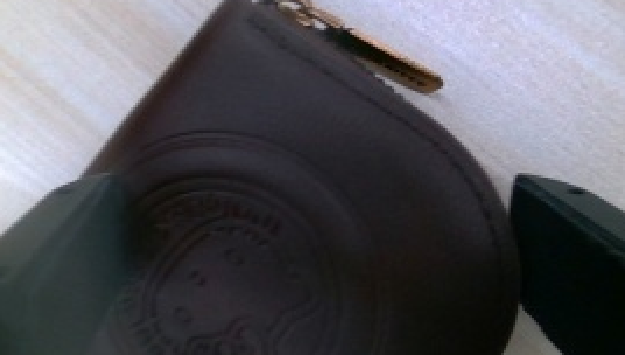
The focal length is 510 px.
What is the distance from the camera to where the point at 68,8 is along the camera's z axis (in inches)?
4.74

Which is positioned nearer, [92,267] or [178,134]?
[92,267]

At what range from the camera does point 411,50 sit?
4.49 inches

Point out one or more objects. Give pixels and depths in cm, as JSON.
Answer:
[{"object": "brown leather pouch", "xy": [299, 265], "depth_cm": 9.7}]

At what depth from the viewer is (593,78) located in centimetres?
11.2

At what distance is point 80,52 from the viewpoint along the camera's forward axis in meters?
0.122

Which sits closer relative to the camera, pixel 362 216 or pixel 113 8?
pixel 362 216

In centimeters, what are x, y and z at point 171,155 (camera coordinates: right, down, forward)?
(-2.8, -0.4, 9.7)

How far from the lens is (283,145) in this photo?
0.312 ft

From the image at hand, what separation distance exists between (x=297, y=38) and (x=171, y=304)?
58mm

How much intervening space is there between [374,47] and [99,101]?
0.069 m

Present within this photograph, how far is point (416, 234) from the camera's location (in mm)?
95

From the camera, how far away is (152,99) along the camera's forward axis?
99 mm

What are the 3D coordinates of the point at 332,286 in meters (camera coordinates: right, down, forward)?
(0.004, 0.021, 0.097)

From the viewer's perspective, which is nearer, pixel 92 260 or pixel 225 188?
pixel 92 260

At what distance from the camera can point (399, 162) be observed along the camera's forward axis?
9.3cm

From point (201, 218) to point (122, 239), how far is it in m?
0.016
